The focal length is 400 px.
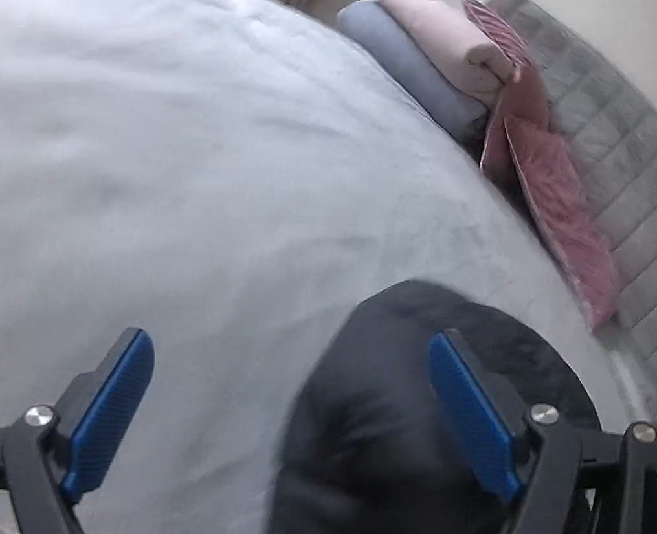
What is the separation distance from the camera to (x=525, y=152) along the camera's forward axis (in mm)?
1094

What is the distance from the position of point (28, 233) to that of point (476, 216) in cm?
65.6

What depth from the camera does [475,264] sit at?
0.53 m

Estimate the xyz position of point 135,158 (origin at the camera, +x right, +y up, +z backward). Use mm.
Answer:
(-135, 75, -249)

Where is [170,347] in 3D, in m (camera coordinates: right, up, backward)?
(-0.083, -0.044, -0.197)

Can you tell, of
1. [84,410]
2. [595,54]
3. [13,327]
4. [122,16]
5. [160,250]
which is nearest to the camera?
[84,410]

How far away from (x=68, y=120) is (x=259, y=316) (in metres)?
0.19

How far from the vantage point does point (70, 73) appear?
24.6cm

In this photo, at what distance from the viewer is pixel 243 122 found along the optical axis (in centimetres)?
36.2

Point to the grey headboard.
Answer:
(649, 224)

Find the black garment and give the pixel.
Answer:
(371, 470)

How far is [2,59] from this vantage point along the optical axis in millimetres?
202

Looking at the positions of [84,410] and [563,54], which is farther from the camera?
[563,54]

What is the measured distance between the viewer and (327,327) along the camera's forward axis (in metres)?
0.28

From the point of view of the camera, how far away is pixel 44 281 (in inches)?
6.53

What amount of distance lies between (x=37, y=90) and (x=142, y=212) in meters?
0.14

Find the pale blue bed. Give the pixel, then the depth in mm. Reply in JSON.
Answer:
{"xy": [79, 146], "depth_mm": 222}

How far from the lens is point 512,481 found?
69 millimetres

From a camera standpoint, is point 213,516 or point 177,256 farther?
point 177,256

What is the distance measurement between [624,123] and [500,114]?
1.706 feet
